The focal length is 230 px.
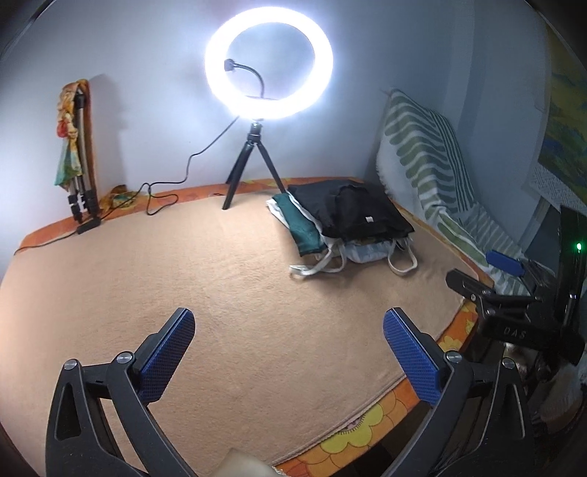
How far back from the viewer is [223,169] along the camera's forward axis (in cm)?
57.3

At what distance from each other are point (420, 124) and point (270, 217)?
0.70 metres

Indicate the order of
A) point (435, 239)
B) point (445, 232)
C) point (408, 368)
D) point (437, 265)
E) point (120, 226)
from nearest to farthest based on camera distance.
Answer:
1. point (408, 368)
2. point (120, 226)
3. point (437, 265)
4. point (435, 239)
5. point (445, 232)

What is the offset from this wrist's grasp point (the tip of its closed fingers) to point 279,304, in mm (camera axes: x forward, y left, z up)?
(173, 13, -47)

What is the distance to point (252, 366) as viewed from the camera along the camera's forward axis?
8.86 inches

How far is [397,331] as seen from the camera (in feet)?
0.29

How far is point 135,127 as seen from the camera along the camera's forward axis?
15.00 inches

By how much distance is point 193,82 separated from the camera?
386 mm

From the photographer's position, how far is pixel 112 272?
0.29 meters

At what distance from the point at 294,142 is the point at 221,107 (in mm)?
256

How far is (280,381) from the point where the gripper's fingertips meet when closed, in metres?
0.14

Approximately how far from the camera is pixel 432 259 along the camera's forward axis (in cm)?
45.9

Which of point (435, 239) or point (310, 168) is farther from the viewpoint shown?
point (310, 168)

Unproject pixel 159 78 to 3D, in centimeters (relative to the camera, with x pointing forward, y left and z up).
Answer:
(33.8, 29.0, 37.3)

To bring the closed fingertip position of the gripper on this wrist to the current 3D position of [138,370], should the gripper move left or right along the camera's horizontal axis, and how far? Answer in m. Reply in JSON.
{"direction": "left", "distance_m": 0.050}

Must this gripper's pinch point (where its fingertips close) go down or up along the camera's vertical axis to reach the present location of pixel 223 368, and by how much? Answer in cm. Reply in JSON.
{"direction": "down", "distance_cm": 10.2}

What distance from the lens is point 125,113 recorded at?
345mm

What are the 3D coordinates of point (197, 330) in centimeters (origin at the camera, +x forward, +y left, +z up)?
(24.8, 11.3, -10.5)

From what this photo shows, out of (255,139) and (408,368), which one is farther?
(255,139)

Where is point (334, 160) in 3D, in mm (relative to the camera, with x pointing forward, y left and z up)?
(752, -159, 301)

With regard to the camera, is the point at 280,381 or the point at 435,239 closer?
the point at 280,381

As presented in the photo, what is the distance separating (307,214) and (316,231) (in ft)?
0.14

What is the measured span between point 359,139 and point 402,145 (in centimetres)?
16.5

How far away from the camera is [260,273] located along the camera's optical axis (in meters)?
0.34

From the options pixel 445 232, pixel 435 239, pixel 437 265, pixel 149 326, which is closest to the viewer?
pixel 149 326

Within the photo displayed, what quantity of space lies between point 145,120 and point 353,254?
53.9cm

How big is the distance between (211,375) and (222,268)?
171mm
